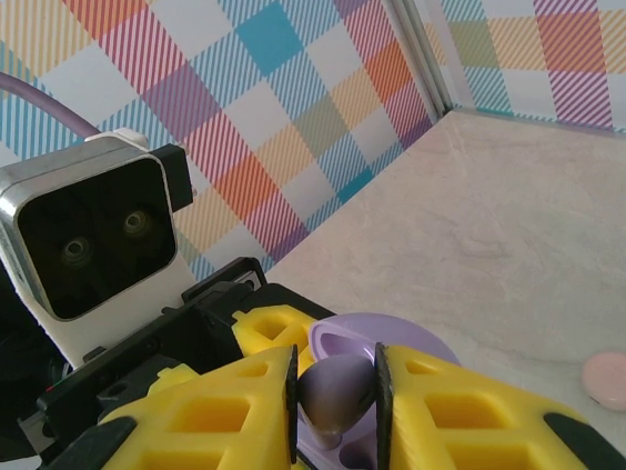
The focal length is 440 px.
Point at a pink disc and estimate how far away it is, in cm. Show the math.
Location: (615, 380)
Edge pixels: (616, 352), (616, 410)
Span in the image = 410 - 352 = 58 px
Physical span ≈ 4.8 cm
Depth = focal length * physical span / span in the image = 440 * 4.8 / 58 = 36.4 cm
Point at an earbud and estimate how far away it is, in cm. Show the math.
Location: (336, 389)
Edge pixels: (307, 424), (364, 357)
Span in the image = sqrt((364 - 307)^2 + (424 - 357)^2) = 88 px
Physical span ≈ 1.7 cm
Depth = focal length * physical span / span in the image = 440 * 1.7 / 88 = 8.5 cm
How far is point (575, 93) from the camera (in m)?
0.640
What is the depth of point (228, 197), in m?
0.739
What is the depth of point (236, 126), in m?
0.711
